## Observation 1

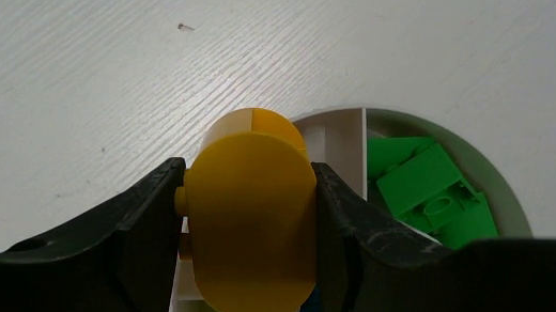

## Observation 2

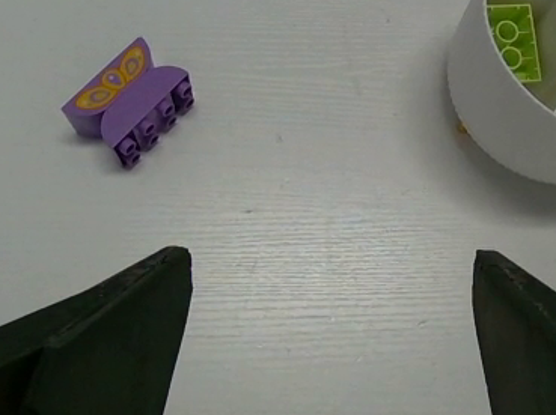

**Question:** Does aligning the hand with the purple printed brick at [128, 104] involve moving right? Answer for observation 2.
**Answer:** No.

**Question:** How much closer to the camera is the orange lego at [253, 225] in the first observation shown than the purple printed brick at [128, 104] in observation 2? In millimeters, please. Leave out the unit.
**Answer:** 214

